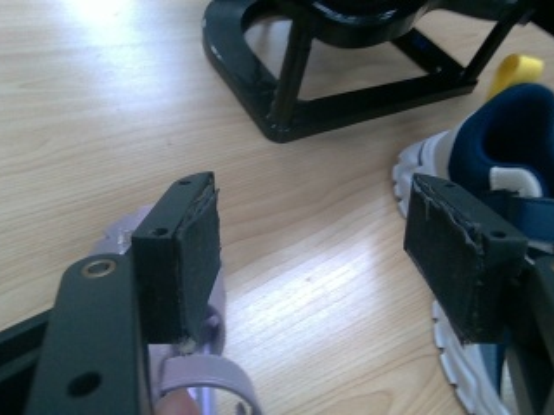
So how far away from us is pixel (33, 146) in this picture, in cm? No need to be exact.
The distance between the lens and pixel (33, 146) is 25 centimeters.
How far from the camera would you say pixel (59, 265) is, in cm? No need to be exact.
The z-distance from the camera to pixel (59, 265) is 20 centimeters.
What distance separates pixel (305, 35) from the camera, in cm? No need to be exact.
The estimated depth of pixel (305, 35) from the camera is 23 centimeters.
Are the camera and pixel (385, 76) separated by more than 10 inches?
yep
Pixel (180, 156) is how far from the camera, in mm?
The depth of pixel (180, 156) is 267 millimeters.
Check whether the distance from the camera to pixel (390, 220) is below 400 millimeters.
yep
